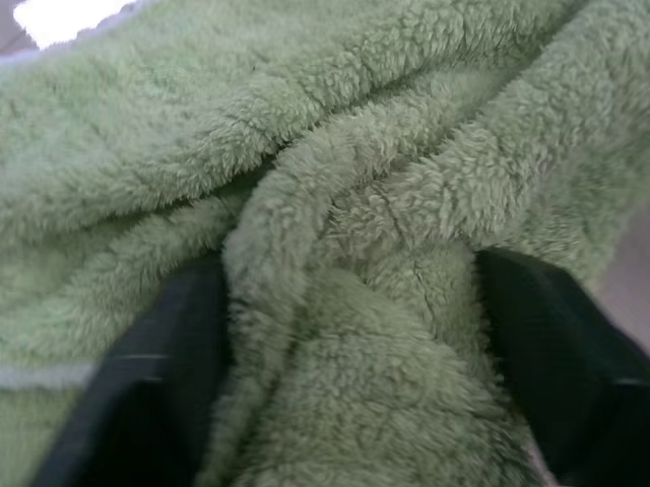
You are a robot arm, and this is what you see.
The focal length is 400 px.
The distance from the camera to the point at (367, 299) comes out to 3.2 inches.
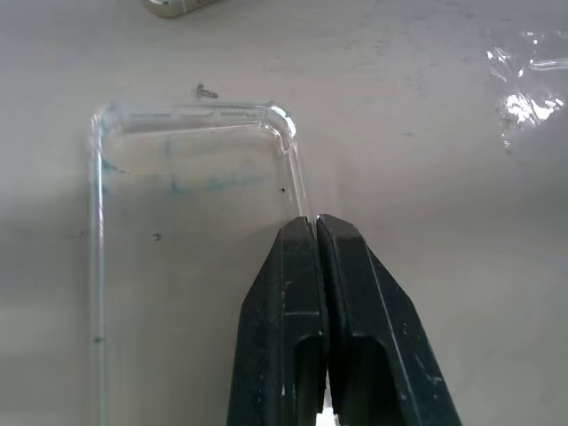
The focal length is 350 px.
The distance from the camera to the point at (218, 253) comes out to 3.9 inches.
